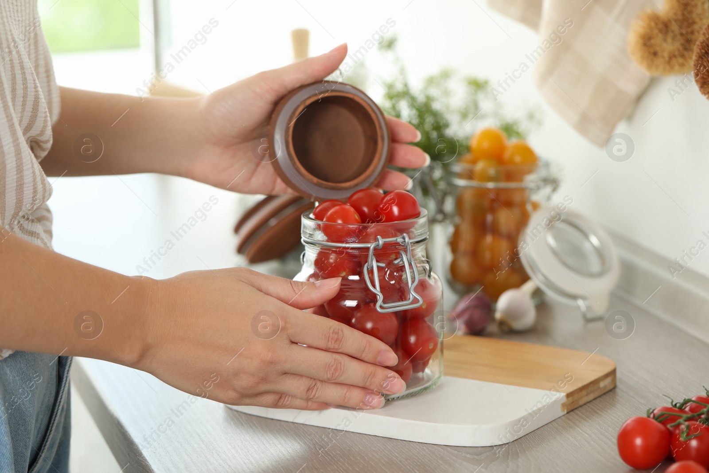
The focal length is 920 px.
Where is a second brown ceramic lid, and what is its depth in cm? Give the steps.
Pixel: (328, 140)
Opposite edges: (269, 130), (388, 150)
Size in pixels = sqrt((388 - 269)**2 + (150 - 130)**2) = 121 px
Actual size ~ 9.6 cm
Distance from the camera = focal length * actual size / size in pixels = 920 * 9.6 / 121 = 73.0 cm
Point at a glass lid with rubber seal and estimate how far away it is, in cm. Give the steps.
Pixel: (570, 258)
Opposite edges: (531, 214), (607, 308)
Size in pixels = sqrt((607 - 531)**2 + (308 - 214)**2) = 121 px
Actual size ~ 10.8 cm
Distance from the camera = focal length * actual size / size in pixels = 920 * 10.8 / 121 = 82.1 cm
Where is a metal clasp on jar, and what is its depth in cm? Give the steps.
Pixel: (407, 269)
Opposite edges: (387, 238), (399, 310)
Size in pixels = sqrt((399 - 387)**2 + (310 - 238)**2) = 73 px
Actual size ~ 4.9 cm
Distance from the camera = focal length * actual size / size in pixels = 920 * 4.9 / 73 = 61.8 cm
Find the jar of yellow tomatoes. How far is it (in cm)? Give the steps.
Pixel: (492, 210)
Opposite edges: (477, 288), (504, 134)
Size in pixels = sqrt((504 - 477)**2 + (288 - 134)**2) = 156 px
Actual size ~ 14.5 cm
Distance from the camera = focal length * actual size / size in pixels = 920 * 14.5 / 156 = 85.5 cm
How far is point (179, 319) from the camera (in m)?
0.567
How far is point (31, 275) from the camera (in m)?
0.526
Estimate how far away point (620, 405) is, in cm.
67.0
